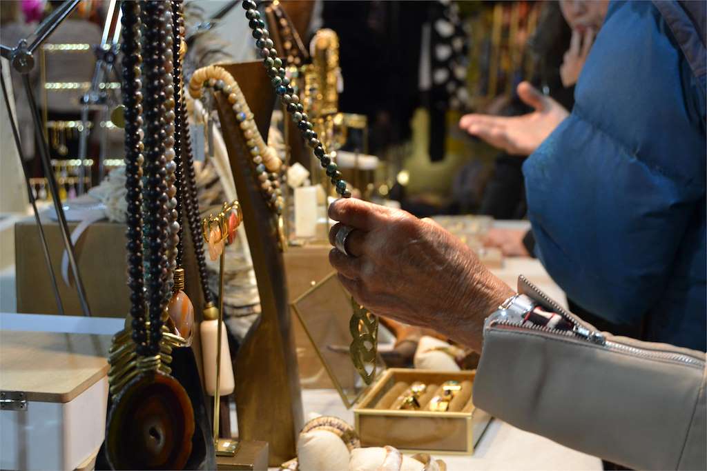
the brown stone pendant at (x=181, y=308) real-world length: 2 in.
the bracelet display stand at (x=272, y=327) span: 12 in.
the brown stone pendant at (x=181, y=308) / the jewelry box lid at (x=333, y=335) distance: 12 in.
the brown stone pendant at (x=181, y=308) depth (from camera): 31 in.
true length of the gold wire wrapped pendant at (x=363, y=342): 2 in.
